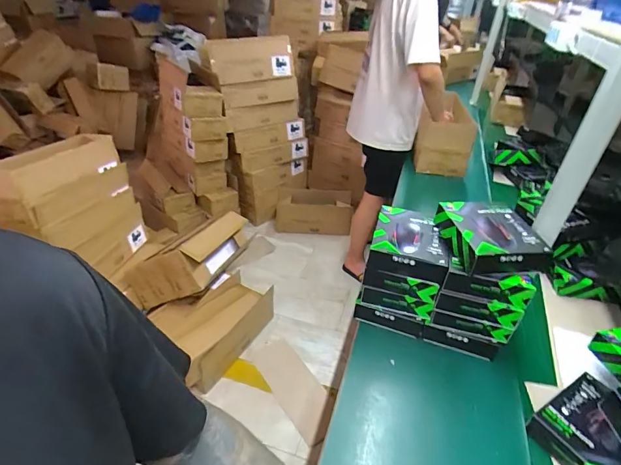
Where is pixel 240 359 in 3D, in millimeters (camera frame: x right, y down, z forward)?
(-290, 528, 1526)

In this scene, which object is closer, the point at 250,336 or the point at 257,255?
the point at 250,336

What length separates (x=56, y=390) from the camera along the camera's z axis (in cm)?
19.0

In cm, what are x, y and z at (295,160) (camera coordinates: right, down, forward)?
(-9.0, -44.2, 226.4)

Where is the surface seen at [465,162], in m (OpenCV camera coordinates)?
(0.613, -0.278, 1.459)

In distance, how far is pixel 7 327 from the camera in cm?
17.8

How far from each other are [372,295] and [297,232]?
1.471 m

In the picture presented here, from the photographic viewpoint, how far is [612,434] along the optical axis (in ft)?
2.080

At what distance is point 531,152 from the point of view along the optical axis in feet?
4.810

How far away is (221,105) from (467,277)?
1.484m

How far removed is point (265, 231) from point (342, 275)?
22.58 inches

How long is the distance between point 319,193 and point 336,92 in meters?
0.613

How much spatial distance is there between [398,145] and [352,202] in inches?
25.75

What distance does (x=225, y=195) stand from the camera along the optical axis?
7.087 ft

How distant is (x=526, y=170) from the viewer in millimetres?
1487

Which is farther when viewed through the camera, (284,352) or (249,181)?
(249,181)

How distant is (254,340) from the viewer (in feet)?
5.335

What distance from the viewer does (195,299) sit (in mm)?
1551

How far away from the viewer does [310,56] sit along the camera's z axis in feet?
7.040

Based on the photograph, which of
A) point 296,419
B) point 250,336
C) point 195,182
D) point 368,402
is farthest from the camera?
point 195,182

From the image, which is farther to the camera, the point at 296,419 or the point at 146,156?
the point at 146,156

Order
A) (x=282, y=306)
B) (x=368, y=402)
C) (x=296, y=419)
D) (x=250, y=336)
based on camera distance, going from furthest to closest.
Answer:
(x=282, y=306) → (x=250, y=336) → (x=296, y=419) → (x=368, y=402)

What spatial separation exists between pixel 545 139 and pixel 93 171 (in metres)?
1.887
